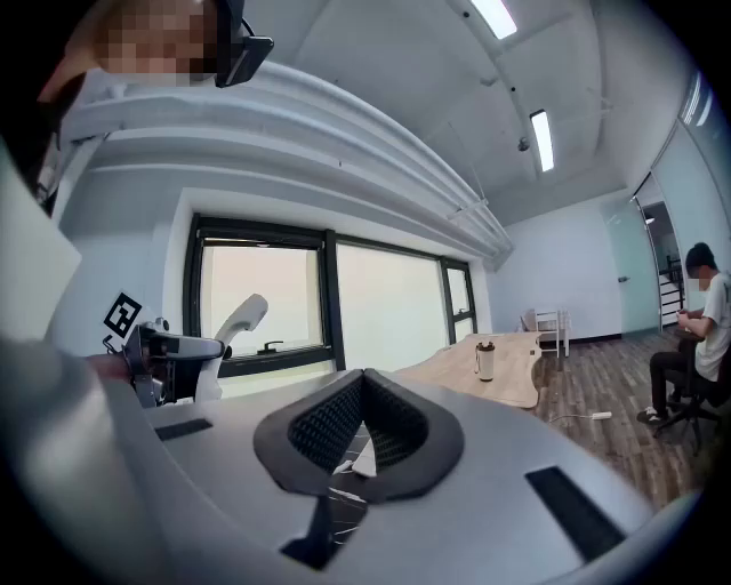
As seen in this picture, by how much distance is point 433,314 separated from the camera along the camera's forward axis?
207.1 centimetres

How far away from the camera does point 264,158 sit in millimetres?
773

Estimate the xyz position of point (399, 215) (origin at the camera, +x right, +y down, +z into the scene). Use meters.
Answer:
(0.283, -0.639, 1.435)

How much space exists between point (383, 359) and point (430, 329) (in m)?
0.809

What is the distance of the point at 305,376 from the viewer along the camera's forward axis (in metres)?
1.049

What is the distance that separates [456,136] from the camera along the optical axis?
1.747 metres

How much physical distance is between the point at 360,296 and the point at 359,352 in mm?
462

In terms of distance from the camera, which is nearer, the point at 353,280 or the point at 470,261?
the point at 353,280

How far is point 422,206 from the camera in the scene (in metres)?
1.459

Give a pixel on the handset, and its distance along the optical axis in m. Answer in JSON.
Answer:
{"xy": [237, 320], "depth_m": 0.216}

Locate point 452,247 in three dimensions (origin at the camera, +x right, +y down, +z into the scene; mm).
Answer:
(1073, -510, 1996)

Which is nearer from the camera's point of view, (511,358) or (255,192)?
(255,192)

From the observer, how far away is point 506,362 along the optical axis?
2.744 feet

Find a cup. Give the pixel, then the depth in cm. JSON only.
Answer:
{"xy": [486, 360], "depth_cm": 69.4}

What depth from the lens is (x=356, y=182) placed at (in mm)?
1123

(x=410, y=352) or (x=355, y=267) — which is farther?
(x=410, y=352)

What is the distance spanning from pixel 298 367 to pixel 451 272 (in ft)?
8.055

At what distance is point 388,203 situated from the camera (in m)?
1.367

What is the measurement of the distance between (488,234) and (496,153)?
1.420 metres
